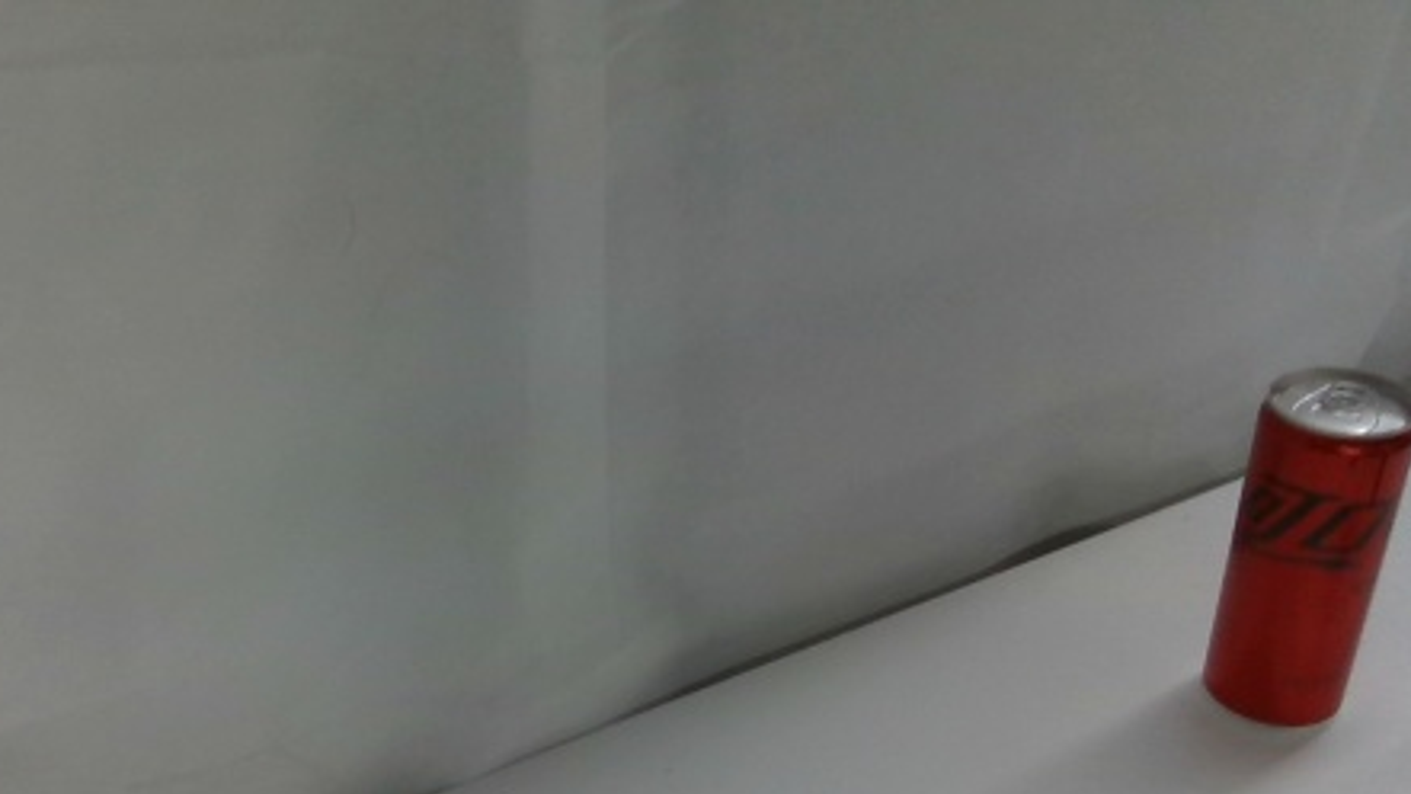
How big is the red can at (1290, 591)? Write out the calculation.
True size ≈ 13.6 cm
Opposite edges: (1254, 719), (1354, 371)
Size in the image = √((1354 − 1254)² + (719 − 371)²) = 362 px
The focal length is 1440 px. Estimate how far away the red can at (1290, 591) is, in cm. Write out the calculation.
Distance from the camera = focal length × true size ÷ size in the image = 1440 × 13.6 ÷ 362 = 54.1 cm
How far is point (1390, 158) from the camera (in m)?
0.72
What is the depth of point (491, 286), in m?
0.50
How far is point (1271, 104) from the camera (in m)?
0.65
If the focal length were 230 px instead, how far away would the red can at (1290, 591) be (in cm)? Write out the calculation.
Distance from the camera = focal length × true size ÷ size in the image = 230 × 13.6 ÷ 362 = 8.6 cm
